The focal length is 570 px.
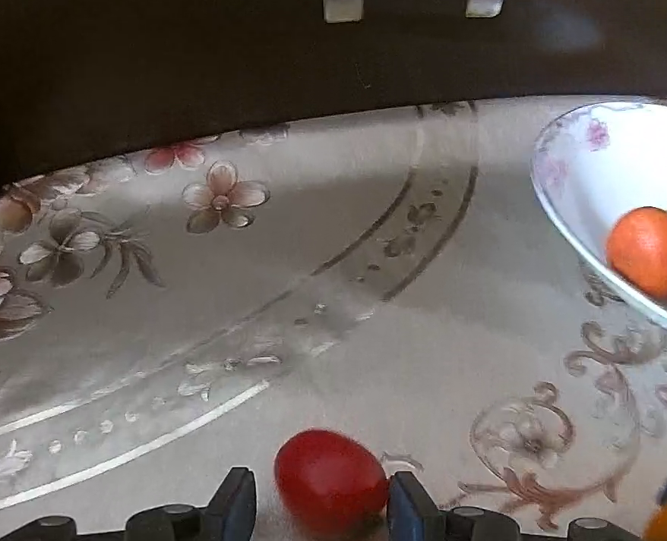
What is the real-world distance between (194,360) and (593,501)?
0.504 ft

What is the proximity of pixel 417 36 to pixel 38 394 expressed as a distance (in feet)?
0.826

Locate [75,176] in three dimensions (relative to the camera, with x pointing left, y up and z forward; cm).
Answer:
(13.9, 5.5, 28.3)

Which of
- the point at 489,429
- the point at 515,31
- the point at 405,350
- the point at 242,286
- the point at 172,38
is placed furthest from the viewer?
the point at 515,31

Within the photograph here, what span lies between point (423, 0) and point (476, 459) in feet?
0.694

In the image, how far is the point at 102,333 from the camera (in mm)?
219

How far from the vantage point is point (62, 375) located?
203 millimetres

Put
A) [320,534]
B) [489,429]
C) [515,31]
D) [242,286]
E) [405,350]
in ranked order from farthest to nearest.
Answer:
[515,31]
[242,286]
[405,350]
[489,429]
[320,534]

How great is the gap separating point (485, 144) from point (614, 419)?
0.167 m

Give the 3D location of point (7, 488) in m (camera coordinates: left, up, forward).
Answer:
(0.116, -0.073, 0.165)

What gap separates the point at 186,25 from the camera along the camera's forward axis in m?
0.256

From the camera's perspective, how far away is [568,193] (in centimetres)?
25.6

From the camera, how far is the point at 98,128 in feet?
0.914

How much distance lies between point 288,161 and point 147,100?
0.081 m

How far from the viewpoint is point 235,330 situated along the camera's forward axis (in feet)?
0.721

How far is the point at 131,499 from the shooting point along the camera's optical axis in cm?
16.5

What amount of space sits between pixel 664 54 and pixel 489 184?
0.175m

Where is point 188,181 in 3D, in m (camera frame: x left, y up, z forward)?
(0.074, 0.047, 0.281)

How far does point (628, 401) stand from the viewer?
191mm

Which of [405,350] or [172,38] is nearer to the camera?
[405,350]

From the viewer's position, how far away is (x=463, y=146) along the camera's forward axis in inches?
11.61

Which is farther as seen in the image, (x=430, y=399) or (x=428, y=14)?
(x=428, y=14)
